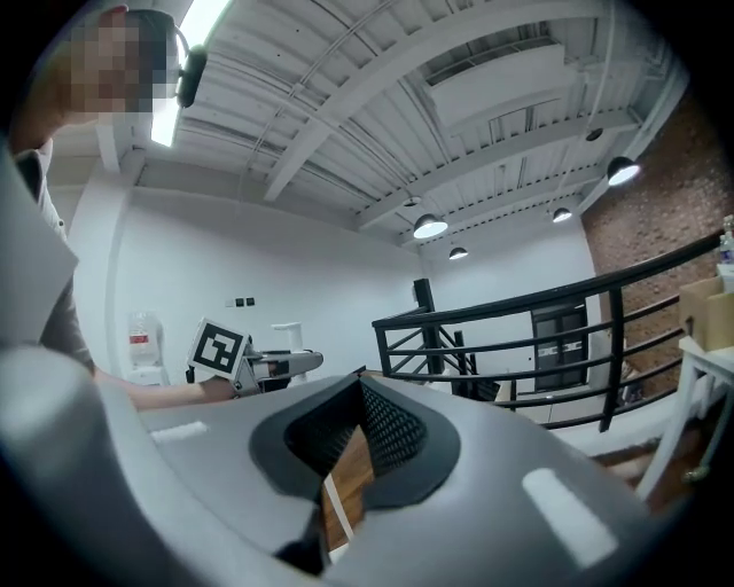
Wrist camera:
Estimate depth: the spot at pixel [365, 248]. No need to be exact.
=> 3.6 metres
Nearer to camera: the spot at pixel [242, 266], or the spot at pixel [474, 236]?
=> the spot at pixel [242, 266]
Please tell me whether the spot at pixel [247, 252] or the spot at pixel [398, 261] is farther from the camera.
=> the spot at pixel [398, 261]
